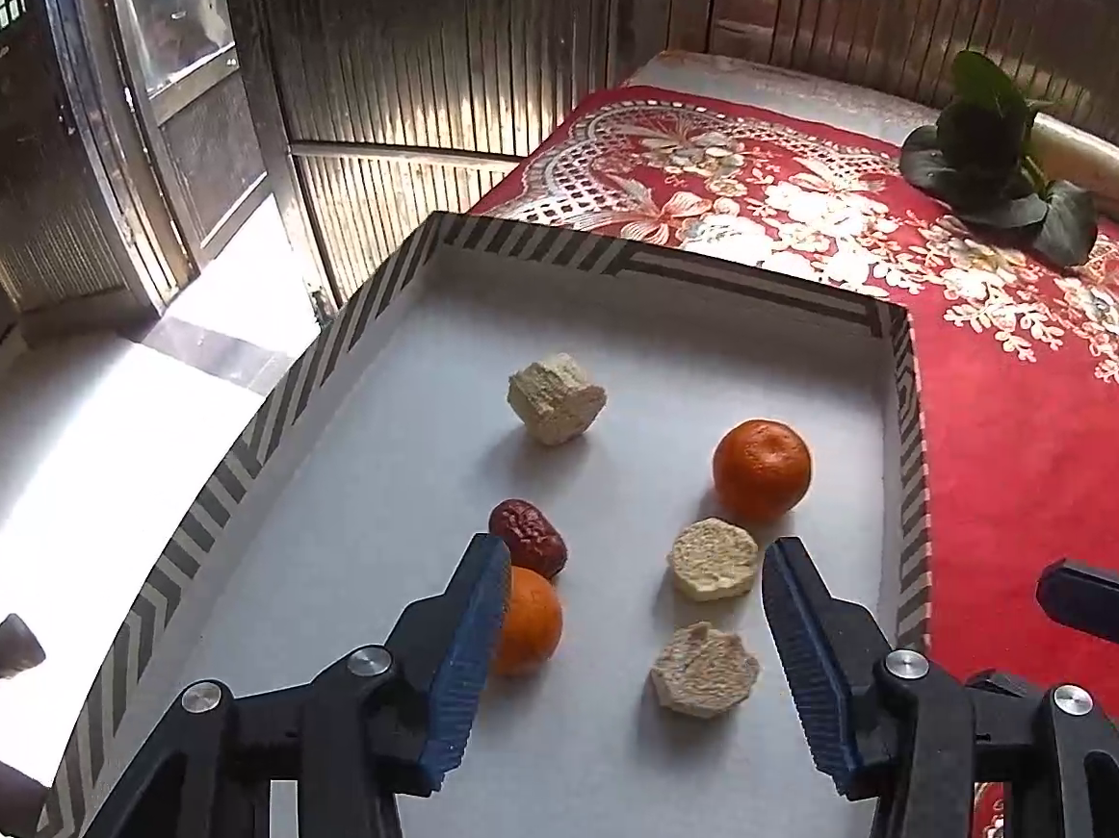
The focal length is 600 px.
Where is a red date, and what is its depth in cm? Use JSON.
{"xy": [536, 547], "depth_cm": 17.5}
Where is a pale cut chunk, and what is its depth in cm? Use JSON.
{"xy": [702, 673], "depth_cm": 14.9}
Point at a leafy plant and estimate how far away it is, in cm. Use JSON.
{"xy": [970, 161], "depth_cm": 36.1}
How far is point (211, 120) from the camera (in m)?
1.42
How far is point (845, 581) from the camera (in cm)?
18.8
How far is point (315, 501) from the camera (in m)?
0.20
